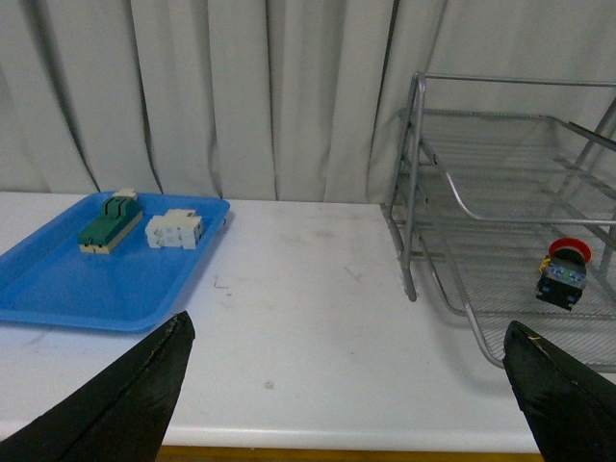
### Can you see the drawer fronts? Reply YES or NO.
NO.

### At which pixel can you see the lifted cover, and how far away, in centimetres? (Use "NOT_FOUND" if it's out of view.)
NOT_FOUND

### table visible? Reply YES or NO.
YES.

